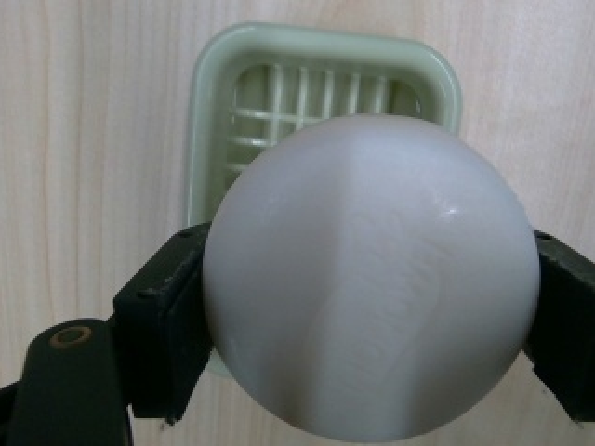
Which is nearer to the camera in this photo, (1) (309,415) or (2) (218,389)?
(1) (309,415)

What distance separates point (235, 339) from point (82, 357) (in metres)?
0.025

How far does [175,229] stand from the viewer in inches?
6.91

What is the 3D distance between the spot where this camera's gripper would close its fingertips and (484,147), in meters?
0.076

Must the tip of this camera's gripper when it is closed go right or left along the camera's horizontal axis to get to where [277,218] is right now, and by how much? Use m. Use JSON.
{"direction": "left", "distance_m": 0.020}

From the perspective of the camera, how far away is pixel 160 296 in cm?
6.8

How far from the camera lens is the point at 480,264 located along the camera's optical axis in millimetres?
67

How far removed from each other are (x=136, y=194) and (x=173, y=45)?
2.43 inches

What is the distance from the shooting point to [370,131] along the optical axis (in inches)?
2.76

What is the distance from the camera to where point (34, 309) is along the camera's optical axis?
7.60 inches

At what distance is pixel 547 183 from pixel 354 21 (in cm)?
9.7

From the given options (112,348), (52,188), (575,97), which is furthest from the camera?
(52,188)

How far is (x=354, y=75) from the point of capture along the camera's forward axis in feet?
0.433

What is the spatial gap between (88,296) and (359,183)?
0.165 m

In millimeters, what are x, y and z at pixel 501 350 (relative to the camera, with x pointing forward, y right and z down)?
(71, 37, 23)

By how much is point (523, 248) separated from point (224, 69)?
10.3 centimetres

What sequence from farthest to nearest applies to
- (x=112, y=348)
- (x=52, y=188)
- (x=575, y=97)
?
(x=52, y=188), (x=575, y=97), (x=112, y=348)

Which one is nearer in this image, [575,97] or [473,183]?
[473,183]

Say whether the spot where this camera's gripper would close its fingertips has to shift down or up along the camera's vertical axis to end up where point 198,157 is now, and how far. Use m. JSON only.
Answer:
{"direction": "up", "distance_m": 0.029}

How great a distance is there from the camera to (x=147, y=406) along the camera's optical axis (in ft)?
0.240

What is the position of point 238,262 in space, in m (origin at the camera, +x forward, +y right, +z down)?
(0.073, -0.010, 0.007)

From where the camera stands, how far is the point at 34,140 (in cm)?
17.4

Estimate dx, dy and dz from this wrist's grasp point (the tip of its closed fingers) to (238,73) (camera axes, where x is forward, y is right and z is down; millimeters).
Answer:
(24, -36, -58)

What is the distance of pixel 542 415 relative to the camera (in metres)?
0.172

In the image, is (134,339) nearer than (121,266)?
Yes

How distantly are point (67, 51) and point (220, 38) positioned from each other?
0.250 ft

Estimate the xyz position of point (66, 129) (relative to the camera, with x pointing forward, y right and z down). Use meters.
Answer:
(0.171, -0.094, -0.039)
